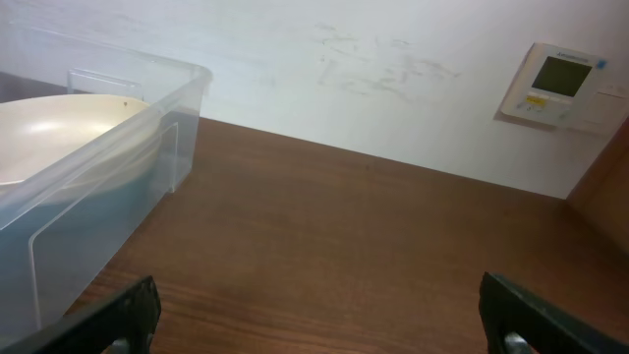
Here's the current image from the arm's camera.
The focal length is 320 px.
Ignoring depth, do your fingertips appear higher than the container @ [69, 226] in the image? No.
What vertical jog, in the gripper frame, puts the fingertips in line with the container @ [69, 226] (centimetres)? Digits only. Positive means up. -5.0
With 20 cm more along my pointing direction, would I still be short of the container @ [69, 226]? No.
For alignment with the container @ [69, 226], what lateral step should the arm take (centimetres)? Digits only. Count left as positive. 16.6
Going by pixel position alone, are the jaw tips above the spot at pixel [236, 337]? Yes.
